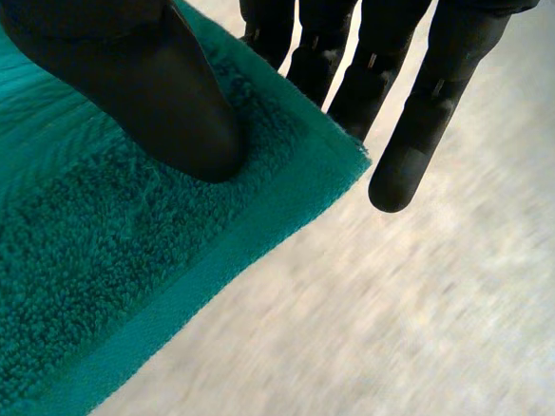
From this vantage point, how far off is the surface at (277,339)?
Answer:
Depth: 547 millimeters.
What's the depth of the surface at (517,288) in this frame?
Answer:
It's about 714 millimeters away.
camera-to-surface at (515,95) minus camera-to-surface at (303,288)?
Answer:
236 millimeters, approximately.
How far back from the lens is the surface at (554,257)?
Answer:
It's roughly 762 millimeters from the lens.
